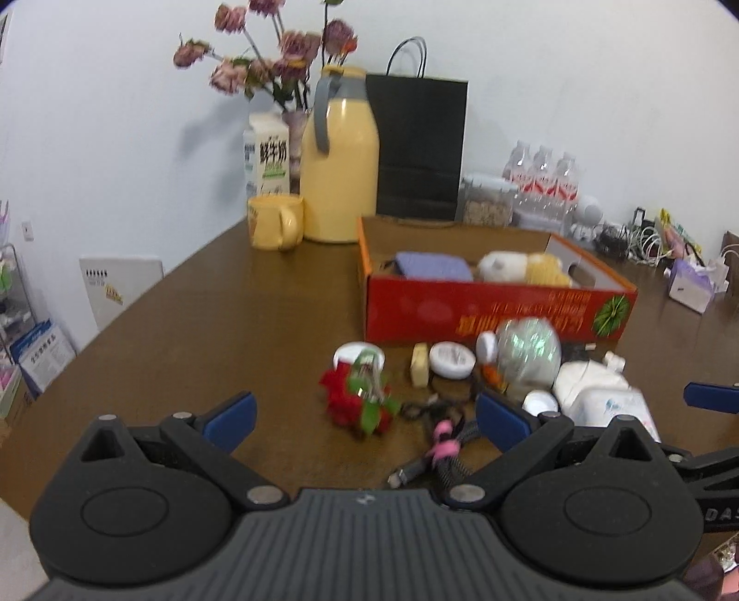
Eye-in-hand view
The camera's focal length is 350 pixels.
> What's the depth to the spot at x=141, y=203 in meters? Tell me briefly.
The scene depth at the spot at x=141, y=203 is 0.829 m.
> How far off is the spot at x=445, y=442 from the spot at x=348, y=391 in meters? Answer in a sentence.
The actual distance between the spot at x=348, y=391 and the spot at x=445, y=442 is close to 0.071 m.
> Can you tell how far the spot at x=499, y=140 is from the camera in meters? Answer in a sentence.
The camera is separated from the spot at x=499, y=140 by 0.702 m.
> Depth-wise, the spot at x=445, y=442 or the spot at x=421, y=37: which comes first? Answer in a sentence.
Looking at the spot at x=445, y=442 and the spot at x=421, y=37, the camera sits closer to the spot at x=445, y=442.
> At what distance from the camera does the spot at x=118, y=220 appear in meters? Tell me briefly.
The depth of the spot at x=118, y=220 is 0.856 m.
> I want to know how far the spot at x=174, y=204 is from the camera. I need it in meters. Tell me briefly.
The depth of the spot at x=174, y=204 is 0.828 m.
